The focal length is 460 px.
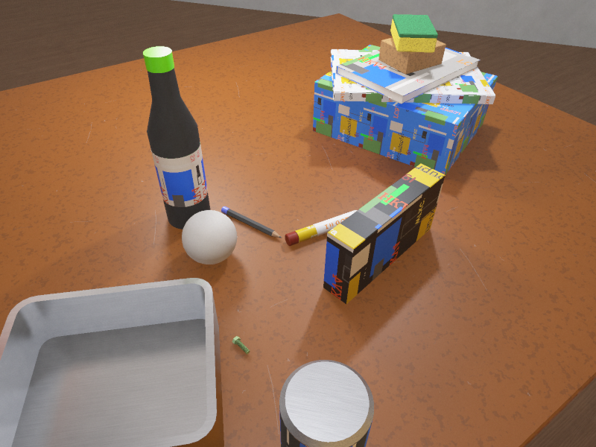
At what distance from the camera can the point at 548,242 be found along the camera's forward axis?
0.610 meters

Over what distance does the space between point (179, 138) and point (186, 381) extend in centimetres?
26.7

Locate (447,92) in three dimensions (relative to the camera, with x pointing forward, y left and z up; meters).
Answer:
(0.697, -0.228, 0.201)

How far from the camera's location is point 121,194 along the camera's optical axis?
675 mm

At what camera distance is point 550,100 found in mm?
2482

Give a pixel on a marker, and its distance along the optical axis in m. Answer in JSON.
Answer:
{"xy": [315, 229], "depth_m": 0.601}

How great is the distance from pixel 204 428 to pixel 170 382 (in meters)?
0.106

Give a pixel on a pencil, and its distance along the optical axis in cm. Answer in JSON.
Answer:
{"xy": [249, 222], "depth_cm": 62.1}

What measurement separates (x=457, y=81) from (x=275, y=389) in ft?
1.802

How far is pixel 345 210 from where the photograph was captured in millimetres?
654

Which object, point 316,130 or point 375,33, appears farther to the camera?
point 375,33

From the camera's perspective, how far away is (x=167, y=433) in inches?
16.34

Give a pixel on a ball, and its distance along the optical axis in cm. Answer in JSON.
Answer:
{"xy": [209, 237], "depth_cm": 52.9}

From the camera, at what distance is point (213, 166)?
0.731m

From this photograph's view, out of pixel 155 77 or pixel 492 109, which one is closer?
pixel 155 77

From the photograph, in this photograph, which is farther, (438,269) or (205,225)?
(438,269)

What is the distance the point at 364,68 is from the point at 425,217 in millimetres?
283

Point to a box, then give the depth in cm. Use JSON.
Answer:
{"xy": [410, 59], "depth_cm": 69.6}

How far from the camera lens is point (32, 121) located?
82.8cm

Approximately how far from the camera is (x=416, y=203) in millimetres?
537

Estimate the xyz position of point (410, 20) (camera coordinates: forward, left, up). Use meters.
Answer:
(0.718, -0.177, 0.319)
